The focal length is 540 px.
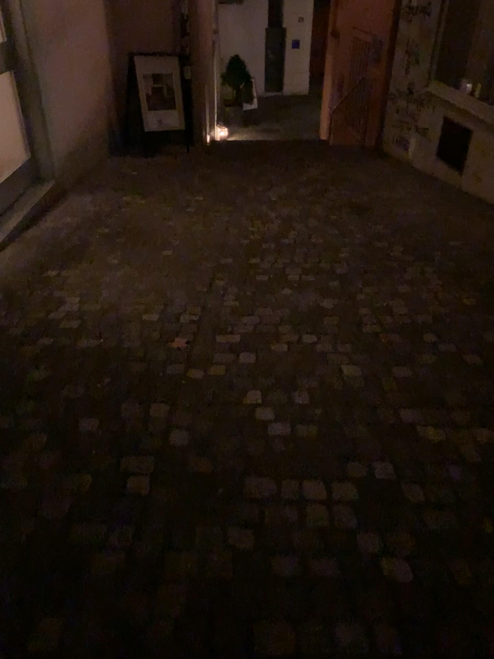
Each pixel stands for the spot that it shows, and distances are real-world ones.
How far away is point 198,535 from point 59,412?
783 millimetres

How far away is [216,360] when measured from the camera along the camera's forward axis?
2.49 metres

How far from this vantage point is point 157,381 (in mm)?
2330

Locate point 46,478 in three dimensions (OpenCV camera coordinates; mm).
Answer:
(-645, 505, 1759)

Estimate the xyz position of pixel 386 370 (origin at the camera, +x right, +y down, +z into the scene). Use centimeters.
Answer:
(62, 21, 239)

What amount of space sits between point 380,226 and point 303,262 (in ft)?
3.30

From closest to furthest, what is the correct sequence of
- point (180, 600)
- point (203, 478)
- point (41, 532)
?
1. point (180, 600)
2. point (41, 532)
3. point (203, 478)

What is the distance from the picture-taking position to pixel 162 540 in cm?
157

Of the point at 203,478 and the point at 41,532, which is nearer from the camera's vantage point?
the point at 41,532

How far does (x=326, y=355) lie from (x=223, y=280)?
1.06 metres

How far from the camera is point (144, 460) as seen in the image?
6.04 ft

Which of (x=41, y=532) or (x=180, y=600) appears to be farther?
(x=41, y=532)

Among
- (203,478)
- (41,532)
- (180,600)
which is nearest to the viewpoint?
(180,600)

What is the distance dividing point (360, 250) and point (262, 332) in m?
1.44

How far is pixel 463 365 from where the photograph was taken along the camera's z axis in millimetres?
2414

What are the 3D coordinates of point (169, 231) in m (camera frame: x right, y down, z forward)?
(-0.58, -0.70, 4.18)

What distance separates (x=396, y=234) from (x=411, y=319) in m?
1.45

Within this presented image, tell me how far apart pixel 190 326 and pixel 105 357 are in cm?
49

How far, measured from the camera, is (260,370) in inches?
94.8

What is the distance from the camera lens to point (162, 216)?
4.51m

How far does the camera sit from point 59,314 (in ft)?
9.48

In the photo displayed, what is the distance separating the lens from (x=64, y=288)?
10.5ft
